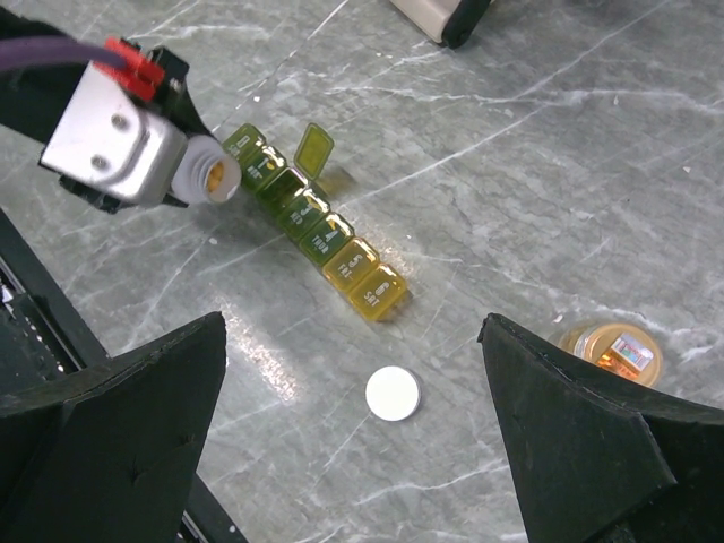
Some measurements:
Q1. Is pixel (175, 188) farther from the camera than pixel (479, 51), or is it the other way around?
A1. pixel (479, 51)

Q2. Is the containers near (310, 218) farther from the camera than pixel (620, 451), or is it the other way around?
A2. the containers near (310, 218)

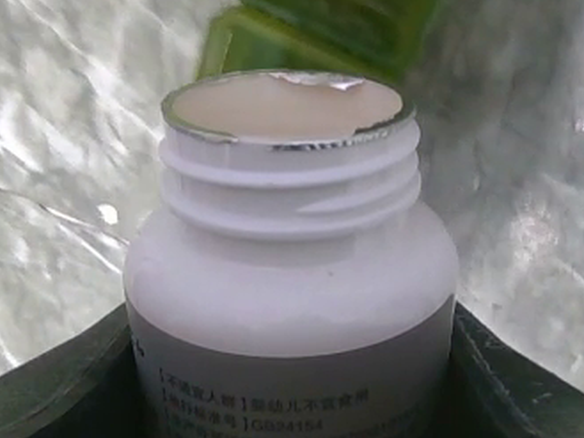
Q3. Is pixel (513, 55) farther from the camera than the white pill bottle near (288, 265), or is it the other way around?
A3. pixel (513, 55)

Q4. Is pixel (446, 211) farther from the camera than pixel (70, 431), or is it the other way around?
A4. pixel (446, 211)

